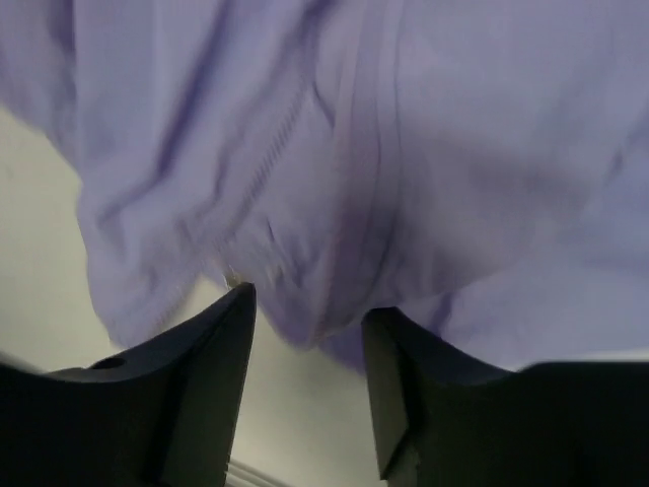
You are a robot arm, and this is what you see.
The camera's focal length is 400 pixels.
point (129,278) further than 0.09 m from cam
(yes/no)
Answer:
Yes
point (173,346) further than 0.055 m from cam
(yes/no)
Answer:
Yes
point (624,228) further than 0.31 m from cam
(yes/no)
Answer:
No
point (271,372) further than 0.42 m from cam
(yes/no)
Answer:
No
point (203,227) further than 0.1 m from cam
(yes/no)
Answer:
Yes
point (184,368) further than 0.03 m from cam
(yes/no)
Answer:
Yes
